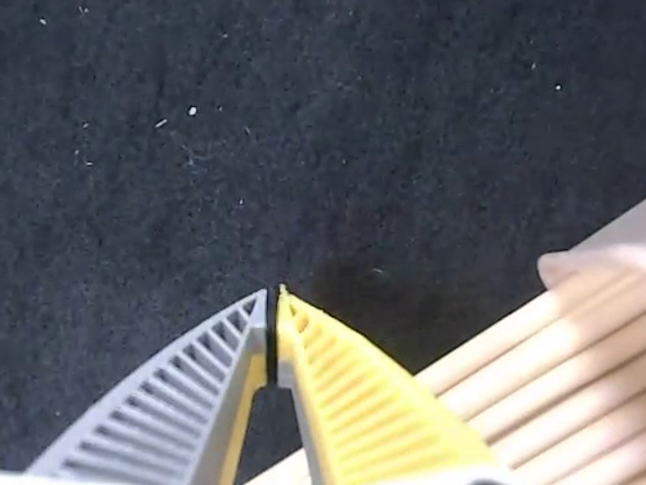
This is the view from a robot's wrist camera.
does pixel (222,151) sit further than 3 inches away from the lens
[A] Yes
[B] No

A

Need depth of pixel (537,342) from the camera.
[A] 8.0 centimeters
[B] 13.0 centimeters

B

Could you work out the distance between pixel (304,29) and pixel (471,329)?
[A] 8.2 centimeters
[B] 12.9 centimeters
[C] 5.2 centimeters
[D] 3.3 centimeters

A

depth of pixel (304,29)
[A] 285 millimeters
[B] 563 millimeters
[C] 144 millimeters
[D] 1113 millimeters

C

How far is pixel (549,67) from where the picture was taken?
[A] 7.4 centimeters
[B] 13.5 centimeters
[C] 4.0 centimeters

B

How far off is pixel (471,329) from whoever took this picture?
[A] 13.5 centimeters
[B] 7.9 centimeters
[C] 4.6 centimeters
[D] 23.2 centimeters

A

